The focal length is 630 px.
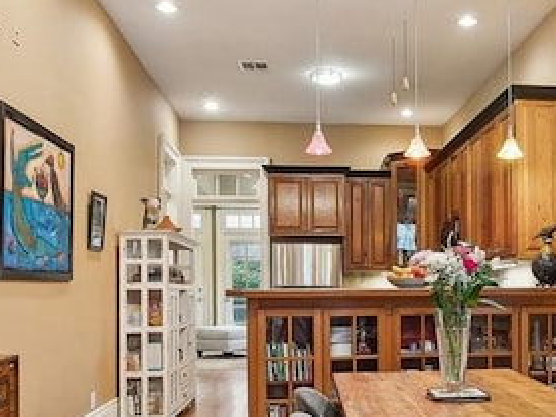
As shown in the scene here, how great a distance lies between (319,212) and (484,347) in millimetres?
3869

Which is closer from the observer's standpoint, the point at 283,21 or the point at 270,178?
the point at 283,21

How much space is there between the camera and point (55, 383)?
4.07m

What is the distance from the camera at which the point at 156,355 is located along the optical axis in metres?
5.34

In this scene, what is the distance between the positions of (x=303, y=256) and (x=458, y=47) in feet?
10.5

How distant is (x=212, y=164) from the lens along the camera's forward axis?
837 centimetres

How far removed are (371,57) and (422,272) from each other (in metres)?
3.91

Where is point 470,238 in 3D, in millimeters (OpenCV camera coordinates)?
(1818, 279, 5770)

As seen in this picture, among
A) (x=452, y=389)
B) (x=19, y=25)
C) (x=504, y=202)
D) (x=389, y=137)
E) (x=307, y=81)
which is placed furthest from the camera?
(x=389, y=137)

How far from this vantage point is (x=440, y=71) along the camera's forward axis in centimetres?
624

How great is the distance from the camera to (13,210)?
11.9 ft

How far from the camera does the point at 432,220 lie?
738 cm

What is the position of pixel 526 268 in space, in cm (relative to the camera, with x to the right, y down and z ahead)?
(213, 51, 514)

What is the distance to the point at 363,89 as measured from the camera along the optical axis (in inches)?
273

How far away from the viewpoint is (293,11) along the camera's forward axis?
5.00 meters

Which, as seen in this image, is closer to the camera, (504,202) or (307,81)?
(504,202)

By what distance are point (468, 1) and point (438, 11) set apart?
10.5 inches

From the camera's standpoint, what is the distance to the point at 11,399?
8.53ft

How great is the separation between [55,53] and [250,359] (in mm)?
2213

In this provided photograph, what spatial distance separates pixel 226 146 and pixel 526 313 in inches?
205

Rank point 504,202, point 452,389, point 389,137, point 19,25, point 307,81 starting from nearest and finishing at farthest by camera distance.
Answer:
point 452,389, point 19,25, point 504,202, point 307,81, point 389,137

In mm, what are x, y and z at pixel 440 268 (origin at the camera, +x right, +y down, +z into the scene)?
(613, 226, 2314)

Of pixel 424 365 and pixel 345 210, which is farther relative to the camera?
pixel 345 210
